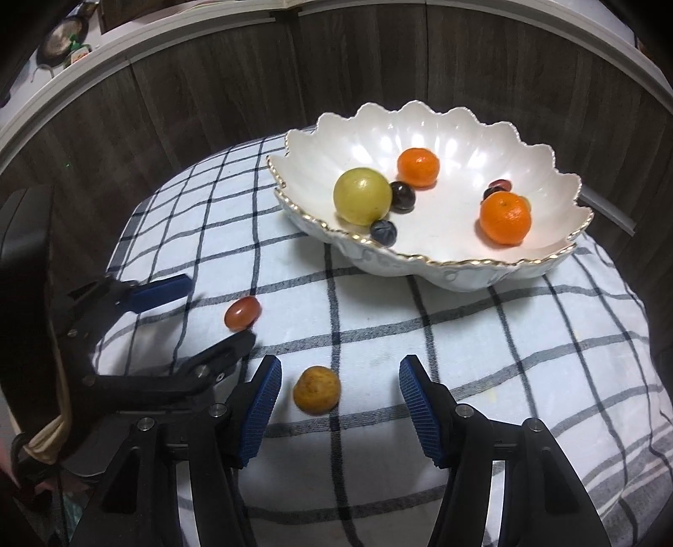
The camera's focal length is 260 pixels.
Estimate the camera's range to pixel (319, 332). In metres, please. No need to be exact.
About 0.17 m from the camera.

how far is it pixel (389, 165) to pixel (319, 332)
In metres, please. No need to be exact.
About 0.22 m apart.

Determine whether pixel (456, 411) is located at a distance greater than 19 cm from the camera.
Nope.

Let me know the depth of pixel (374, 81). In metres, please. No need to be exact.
0.47 m or so.

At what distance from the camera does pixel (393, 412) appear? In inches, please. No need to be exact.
It's about 5 in away.

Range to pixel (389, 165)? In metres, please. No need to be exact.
Estimated at 0.28 m.

